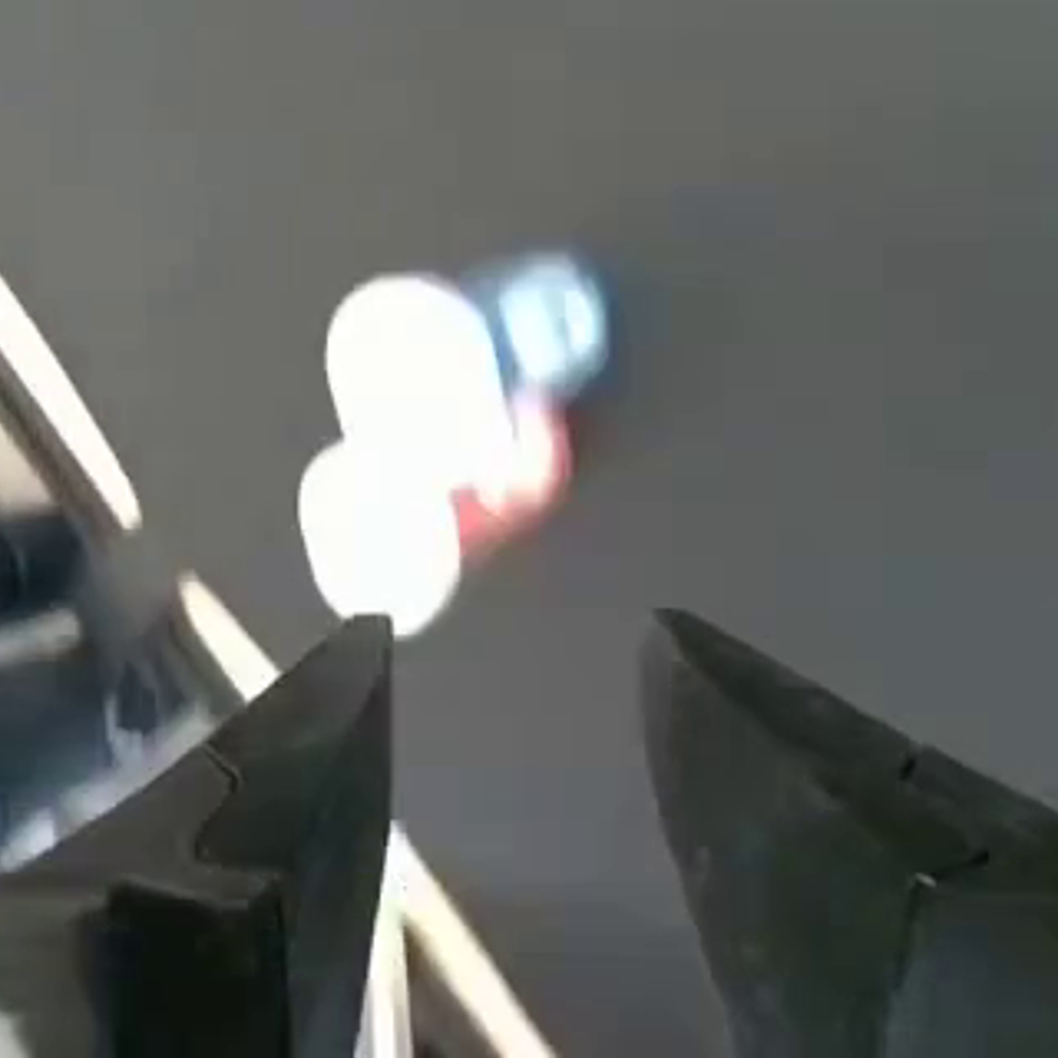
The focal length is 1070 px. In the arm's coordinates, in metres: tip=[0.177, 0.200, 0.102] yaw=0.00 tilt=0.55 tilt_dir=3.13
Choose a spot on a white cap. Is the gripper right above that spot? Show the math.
White cap: at (375, 510)
Where the gripper would land: (778, 392)
Error right in the image ≈ -0.048 m
Error up in the image ≈ -0.012 m
Image right, in the arm's axes = (cos(yaw), sin(yaw)) = (cos(0.00), sin(0.00)) = (1.000, 0.000)
Image up, in the arm's axes = (-sin(yaw), cos(yaw)) = (0.000, 1.000)
Move = error right × image right + error up × image up = -0.048 × (1.000, 0.000) + (-0.012) × (0.000, 1.000) = (-0.048, -0.012) m
New position = tip + move = (0.177, 0.200) + (-0.048, -0.012) = (0.129, 0.188) m
Distance to move = √((-0.048)² + (-0.012)²) = 0.049 m
Lined up (within 0.02 m)? 0.049 ≥ 0.02, so no
